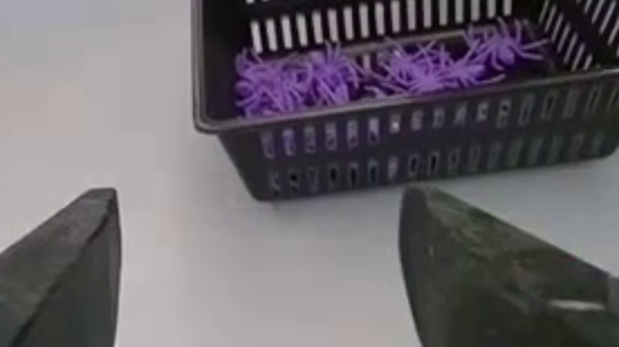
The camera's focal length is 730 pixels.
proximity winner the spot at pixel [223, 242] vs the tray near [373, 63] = spot at pixel [223, 242]
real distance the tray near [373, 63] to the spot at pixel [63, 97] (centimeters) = 14.6
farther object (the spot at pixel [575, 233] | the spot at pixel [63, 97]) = spot at pixel [63, 97]
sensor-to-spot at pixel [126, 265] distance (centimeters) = 26.7
